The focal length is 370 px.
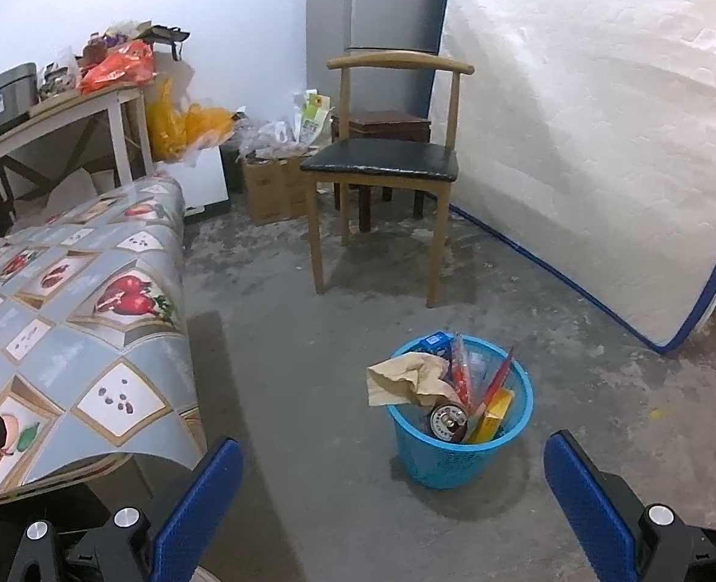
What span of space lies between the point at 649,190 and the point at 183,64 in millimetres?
2302

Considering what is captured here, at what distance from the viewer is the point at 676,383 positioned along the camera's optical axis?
78.4 centimetres

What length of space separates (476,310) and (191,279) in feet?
3.23

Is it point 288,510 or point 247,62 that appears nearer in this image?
point 288,510

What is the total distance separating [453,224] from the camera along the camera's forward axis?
1575 millimetres

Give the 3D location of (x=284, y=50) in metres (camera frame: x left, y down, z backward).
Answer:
(0.471, -1.465, -1.902)

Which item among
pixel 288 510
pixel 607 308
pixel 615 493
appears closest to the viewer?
pixel 615 493

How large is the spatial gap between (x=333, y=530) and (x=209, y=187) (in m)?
1.60

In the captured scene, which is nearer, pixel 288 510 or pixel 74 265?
pixel 74 265

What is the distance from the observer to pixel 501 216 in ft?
4.72

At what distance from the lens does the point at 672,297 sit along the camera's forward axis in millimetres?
832

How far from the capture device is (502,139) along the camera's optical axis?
1330mm

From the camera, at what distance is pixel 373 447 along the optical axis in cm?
71.0

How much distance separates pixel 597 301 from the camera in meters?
1.09

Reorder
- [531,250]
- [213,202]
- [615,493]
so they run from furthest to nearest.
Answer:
[213,202] > [531,250] > [615,493]

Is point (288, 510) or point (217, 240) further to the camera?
point (217, 240)

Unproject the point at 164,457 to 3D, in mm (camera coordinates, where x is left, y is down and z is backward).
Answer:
(130, 104, -205)

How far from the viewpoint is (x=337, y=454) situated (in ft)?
2.29

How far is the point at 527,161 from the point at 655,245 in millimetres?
573

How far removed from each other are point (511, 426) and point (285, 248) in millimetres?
1091

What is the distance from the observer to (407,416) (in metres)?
0.54

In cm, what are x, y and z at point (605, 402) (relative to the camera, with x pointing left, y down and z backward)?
(-62.1, 26.5, -76.0)

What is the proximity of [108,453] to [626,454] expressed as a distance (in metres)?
0.93
